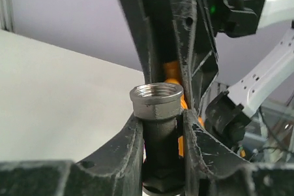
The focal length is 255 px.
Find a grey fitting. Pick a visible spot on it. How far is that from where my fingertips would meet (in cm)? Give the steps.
Where the fingertips would meet: at (164, 116), depth ≈ 14.9 cm
Grey fitting: at (157, 99), depth ≈ 11.2 cm
Ahead = object depth − fingertip depth = 11.2 − 14.9 = -3.7 cm
Right of the fingertips ≈ -0.3 cm
Down from the fingertips ≈ -1.2 cm
Distance = √(ahead² + right² + down²) = √((-3.7)² + (-0.3)² + (-1.2)²) = 3.9 cm
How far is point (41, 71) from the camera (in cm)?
71.1
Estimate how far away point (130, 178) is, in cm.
7.5
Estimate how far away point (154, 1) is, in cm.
21.6
